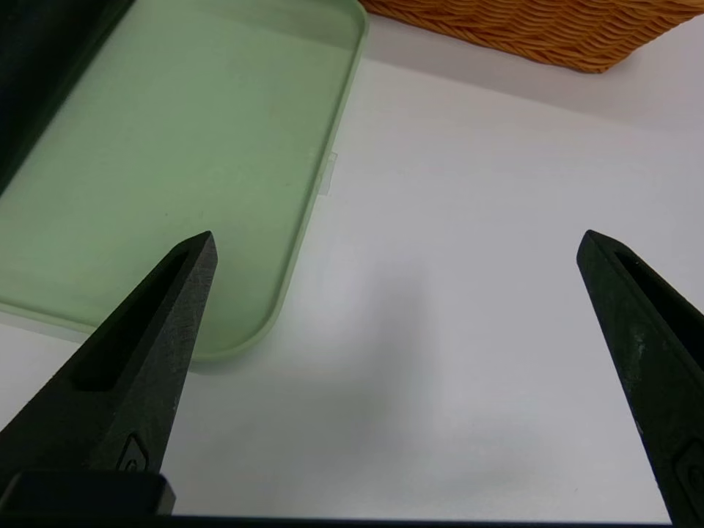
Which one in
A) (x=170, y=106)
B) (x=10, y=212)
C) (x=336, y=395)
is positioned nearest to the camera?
(x=336, y=395)

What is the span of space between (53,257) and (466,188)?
227mm

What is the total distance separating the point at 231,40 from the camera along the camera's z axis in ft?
1.033

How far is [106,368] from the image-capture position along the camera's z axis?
8.3 cm

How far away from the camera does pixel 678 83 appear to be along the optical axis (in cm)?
35.0

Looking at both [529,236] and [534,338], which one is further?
[529,236]

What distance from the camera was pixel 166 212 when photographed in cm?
25.3

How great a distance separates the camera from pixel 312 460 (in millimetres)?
209

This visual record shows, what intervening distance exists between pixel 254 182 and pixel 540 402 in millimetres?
190

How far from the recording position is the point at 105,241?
242 mm

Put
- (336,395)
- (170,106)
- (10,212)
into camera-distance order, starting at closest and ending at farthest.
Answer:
(336,395)
(10,212)
(170,106)

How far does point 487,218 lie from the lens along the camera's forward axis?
0.277m

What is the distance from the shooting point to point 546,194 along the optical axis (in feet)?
0.950

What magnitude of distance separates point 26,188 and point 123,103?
74mm

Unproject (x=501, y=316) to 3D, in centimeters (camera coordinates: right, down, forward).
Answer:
(7.9, 2.8, 25.0)

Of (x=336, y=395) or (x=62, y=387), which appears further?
(x=336, y=395)

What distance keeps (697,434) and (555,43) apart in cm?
32.1

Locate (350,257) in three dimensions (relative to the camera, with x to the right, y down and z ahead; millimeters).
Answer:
(-1, -3, 255)

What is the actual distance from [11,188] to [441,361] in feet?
0.790

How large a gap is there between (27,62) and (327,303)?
199mm

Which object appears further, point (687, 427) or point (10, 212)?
point (10, 212)

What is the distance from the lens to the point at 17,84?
241mm

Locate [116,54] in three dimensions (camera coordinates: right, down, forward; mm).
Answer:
(-148, -132, 299)
